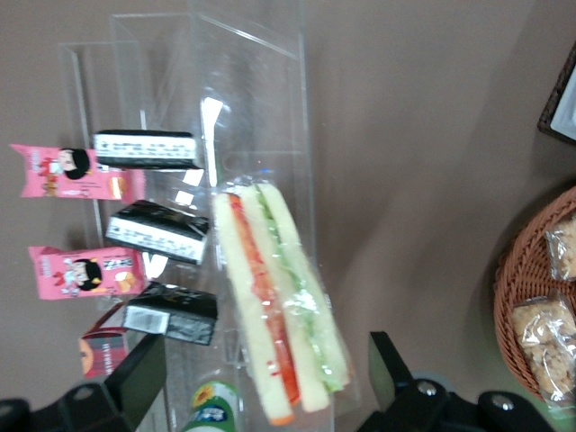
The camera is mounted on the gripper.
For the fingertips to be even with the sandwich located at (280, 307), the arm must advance 4 cm.
